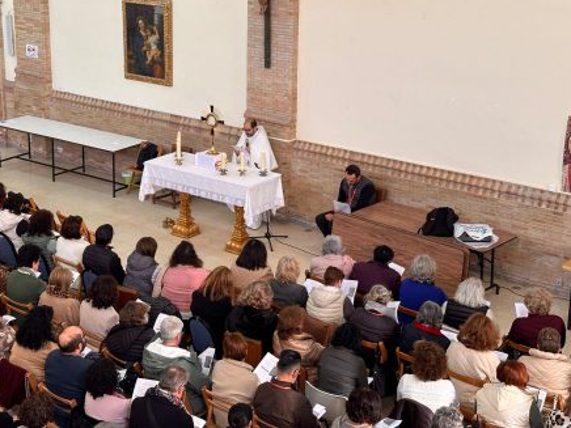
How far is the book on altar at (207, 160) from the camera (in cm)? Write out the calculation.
Edge pixels: (194, 160), (219, 160)
Physical size ≈ 32.7 cm
Apparent size = 219 - 194 = 25 px
Focal length ≈ 920 px
Distance from the camera = focal length × physical size / apparent size = 920 × 32.7 / 25 = 1203.4 cm
